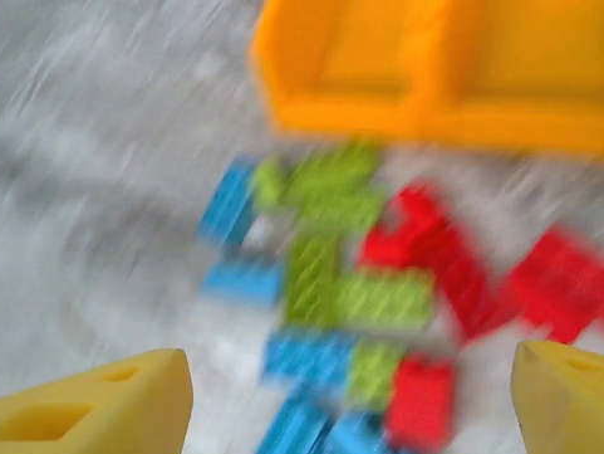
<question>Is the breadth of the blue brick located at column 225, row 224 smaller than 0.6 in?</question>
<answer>no</answer>
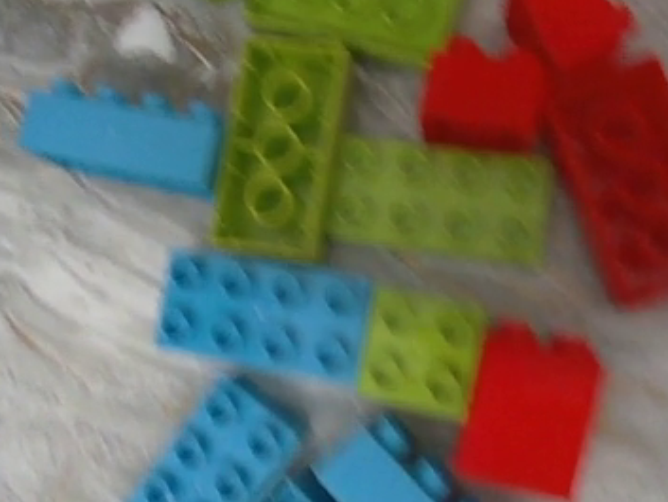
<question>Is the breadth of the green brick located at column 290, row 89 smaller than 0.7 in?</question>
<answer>no</answer>
